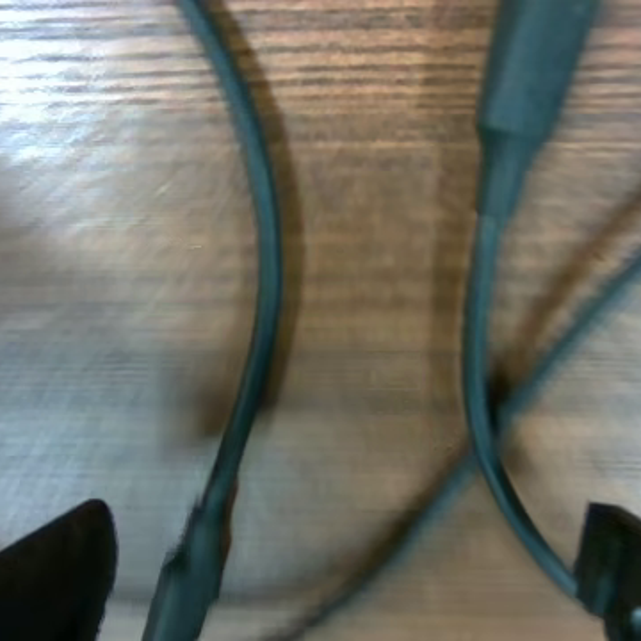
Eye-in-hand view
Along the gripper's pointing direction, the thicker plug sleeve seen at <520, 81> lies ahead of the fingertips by 0.023 metres.
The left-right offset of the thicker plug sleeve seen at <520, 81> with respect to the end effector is 0.025 metres right.
